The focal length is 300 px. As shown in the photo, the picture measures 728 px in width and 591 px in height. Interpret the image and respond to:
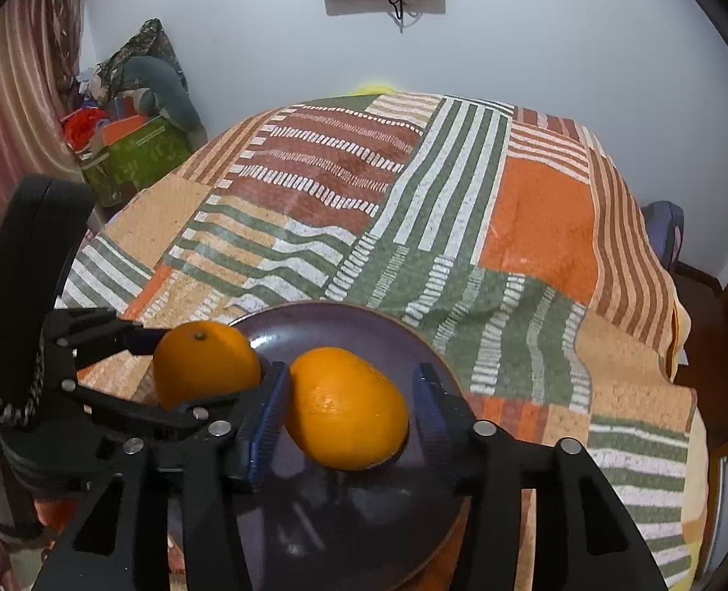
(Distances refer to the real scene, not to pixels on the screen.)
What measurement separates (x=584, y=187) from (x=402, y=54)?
35.24 inches

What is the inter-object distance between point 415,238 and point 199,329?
0.637ft

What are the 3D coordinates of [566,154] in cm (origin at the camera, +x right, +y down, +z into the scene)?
(27.0, -18.5, 30.2)

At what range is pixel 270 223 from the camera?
0.284 metres

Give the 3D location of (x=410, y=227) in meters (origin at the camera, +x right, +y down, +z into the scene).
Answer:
(0.043, -0.063, 0.275)

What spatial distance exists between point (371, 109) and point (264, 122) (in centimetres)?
14.6

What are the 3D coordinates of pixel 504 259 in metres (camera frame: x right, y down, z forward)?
(0.118, -0.031, 0.236)

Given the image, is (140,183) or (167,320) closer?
(167,320)

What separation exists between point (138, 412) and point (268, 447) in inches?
2.31

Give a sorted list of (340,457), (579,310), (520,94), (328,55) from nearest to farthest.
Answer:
(340,457) < (579,310) < (520,94) < (328,55)

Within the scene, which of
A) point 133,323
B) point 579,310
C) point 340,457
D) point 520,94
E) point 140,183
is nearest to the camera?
point 340,457

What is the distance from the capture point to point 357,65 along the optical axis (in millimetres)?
872

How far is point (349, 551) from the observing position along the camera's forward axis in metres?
0.109

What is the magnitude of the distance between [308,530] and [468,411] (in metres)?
0.110

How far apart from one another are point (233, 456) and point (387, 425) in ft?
0.228

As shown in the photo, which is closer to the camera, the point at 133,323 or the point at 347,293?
the point at 133,323

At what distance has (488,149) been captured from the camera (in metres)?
0.316

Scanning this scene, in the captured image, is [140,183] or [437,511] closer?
[437,511]

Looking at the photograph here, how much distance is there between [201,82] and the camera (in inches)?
39.02

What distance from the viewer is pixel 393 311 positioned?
226mm

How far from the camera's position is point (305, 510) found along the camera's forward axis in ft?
0.422

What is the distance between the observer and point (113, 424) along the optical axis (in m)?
0.077

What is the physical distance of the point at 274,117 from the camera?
0.350 meters
